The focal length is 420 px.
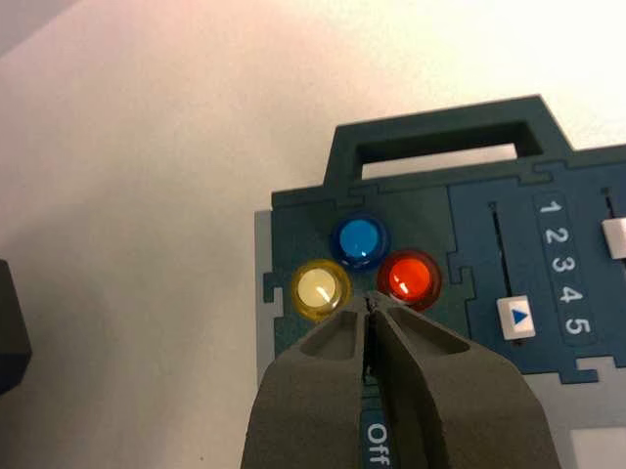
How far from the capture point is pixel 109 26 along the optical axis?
1.436 feet

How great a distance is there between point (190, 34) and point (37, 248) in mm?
242

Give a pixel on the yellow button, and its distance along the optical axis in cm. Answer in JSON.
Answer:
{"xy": [320, 289], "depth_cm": 21.2}

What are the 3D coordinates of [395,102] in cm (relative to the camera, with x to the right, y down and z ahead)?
(6.8, -10.9, 33.7)

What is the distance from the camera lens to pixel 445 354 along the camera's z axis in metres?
0.09

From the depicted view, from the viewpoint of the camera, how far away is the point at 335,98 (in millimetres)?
351

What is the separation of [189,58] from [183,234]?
0.577 ft

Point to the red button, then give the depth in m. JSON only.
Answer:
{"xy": [409, 278], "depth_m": 0.202}

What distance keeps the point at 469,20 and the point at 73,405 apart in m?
0.45

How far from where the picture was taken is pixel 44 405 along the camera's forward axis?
337mm

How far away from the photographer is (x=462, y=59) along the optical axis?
0.33 m

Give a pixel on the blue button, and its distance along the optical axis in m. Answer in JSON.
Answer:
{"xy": [361, 241], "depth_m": 0.214}

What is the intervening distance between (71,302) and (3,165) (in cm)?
16.8

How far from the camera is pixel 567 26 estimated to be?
318mm

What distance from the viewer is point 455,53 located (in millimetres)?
336

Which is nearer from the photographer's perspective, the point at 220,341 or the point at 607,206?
the point at 607,206

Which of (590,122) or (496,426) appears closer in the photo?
(496,426)

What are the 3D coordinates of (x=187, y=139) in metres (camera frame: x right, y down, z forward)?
(-0.110, -0.084, 0.375)

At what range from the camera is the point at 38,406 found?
13.29 inches

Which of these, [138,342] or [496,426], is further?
[138,342]

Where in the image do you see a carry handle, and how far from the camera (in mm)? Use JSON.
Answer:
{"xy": [441, 146], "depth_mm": 237}
